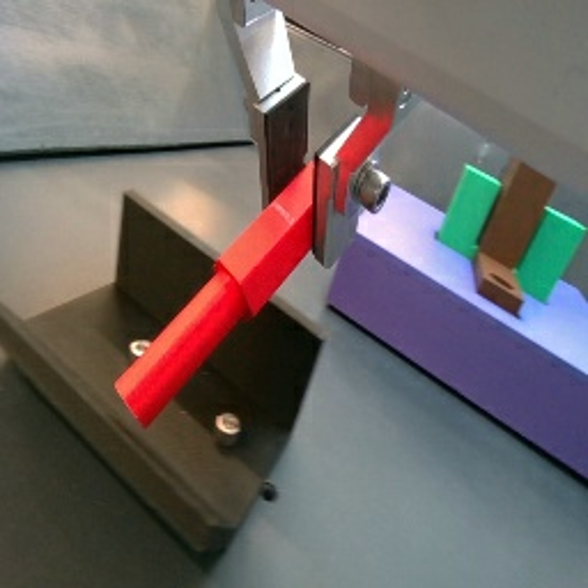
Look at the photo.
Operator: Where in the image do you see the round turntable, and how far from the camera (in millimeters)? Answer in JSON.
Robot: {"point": null, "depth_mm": null}
